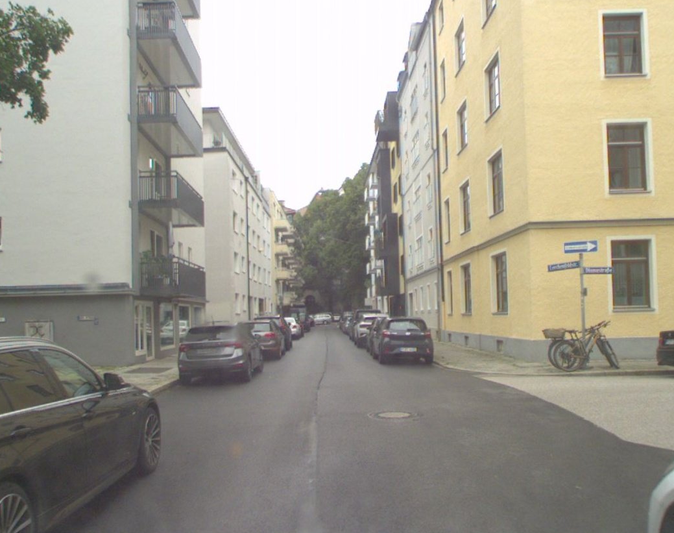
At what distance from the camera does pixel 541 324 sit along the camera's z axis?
1807 cm

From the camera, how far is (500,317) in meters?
21.3

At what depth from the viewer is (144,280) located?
21261 millimetres

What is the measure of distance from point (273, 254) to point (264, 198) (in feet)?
23.2

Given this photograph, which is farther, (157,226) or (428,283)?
(428,283)

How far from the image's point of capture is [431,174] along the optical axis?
33575mm

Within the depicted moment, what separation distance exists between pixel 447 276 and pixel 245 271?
2166 cm

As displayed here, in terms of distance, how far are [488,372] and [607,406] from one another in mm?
6753

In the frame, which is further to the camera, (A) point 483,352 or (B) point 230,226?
(B) point 230,226

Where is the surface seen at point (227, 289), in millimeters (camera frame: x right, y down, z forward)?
(-7273, 1493, 40913)

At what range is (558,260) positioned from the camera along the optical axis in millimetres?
18227

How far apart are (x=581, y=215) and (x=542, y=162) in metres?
1.83

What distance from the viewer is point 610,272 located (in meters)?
16.1

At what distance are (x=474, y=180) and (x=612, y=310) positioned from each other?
822 cm

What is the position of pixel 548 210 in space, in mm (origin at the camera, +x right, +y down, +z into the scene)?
(5951, -1521, 18312)

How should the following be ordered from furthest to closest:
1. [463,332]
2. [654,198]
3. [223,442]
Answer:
[463,332] > [654,198] > [223,442]

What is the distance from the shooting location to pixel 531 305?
18.2m

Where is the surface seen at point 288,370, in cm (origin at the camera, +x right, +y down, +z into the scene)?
(-141, 292, 1755)

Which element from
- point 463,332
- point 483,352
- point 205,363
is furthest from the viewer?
point 463,332

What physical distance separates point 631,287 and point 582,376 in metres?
5.04

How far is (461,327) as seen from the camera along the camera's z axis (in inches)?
1061

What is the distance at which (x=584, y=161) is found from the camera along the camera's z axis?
60.4 ft

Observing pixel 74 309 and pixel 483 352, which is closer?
pixel 74 309
